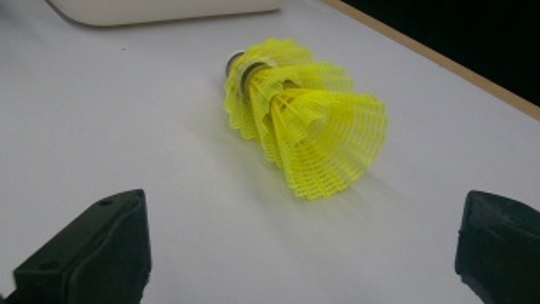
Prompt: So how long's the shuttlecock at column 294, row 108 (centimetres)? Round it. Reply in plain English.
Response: The object referred to as the shuttlecock at column 294, row 108 is roughly 10cm long.

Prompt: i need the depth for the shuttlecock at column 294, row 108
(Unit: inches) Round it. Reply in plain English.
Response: The camera sees the shuttlecock at column 294, row 108 at a depth of 8in.

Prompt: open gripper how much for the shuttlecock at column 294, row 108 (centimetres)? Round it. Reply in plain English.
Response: A gripper closing on the shuttlecock at column 294, row 108 needs an opening of about 6cm.

